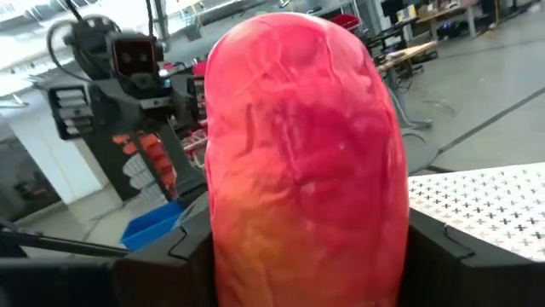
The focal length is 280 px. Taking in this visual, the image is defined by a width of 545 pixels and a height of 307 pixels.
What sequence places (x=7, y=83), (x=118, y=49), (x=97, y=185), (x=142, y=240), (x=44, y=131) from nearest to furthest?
(x=118, y=49)
(x=142, y=240)
(x=7, y=83)
(x=44, y=131)
(x=97, y=185)

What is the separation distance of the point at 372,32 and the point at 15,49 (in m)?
5.546

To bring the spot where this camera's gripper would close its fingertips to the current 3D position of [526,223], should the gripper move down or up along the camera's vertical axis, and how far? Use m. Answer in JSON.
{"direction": "down", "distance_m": 0.034}

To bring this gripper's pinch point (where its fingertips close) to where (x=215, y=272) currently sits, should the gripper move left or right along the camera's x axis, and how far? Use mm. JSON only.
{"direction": "left", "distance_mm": 26}

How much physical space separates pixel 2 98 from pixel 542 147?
6.448 metres

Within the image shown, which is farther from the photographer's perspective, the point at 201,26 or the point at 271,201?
the point at 201,26

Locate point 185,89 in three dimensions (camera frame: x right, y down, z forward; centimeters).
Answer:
(-10.6, -7.7, 32.9)

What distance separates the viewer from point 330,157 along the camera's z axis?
66 millimetres

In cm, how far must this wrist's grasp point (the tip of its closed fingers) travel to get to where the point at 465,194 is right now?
23.2

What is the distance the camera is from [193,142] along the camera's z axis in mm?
2236

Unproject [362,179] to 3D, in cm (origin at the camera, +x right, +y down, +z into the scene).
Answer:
(2.2, 0.6, 6.7)

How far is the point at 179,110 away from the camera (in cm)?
32.7

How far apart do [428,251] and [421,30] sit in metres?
6.194

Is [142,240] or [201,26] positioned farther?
[201,26]

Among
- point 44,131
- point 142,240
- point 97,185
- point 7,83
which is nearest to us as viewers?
point 142,240

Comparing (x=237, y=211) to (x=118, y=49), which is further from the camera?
(x=118, y=49)

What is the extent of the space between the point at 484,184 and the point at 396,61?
8.521 ft

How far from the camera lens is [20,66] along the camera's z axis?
4050mm

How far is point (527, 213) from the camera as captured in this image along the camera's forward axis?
21.4 cm

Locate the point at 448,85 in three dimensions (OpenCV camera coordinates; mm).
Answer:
(2312, -907, 3603)

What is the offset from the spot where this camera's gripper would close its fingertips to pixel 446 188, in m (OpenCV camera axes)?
(0.167, 0.017, 0.171)

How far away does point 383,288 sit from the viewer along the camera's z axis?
68 mm

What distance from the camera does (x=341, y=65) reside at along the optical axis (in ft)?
0.233

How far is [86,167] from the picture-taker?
4735 mm

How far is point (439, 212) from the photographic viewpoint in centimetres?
25.3

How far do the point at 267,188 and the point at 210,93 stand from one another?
3.2cm

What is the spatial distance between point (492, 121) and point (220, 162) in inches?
117.16
